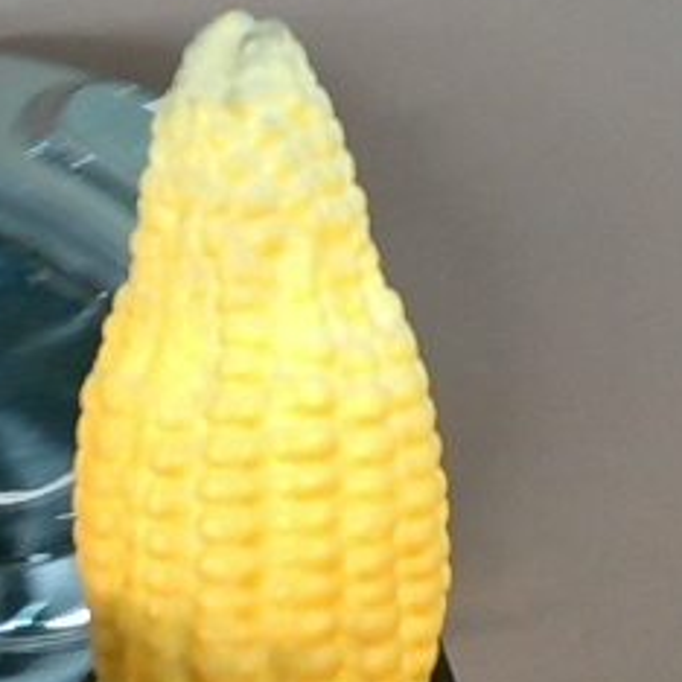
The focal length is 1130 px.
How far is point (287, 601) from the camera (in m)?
0.115
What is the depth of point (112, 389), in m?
0.122
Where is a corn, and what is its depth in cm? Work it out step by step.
Pixel: (260, 473)
Edges: (77, 472), (441, 472)
Size in pixels = 441 - 77 = 364 px
Physical size ≈ 4.0 cm
Depth = focal length · physical size / size in pixels = 1130 · 4.0 / 364 = 12.4 cm
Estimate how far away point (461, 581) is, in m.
0.464
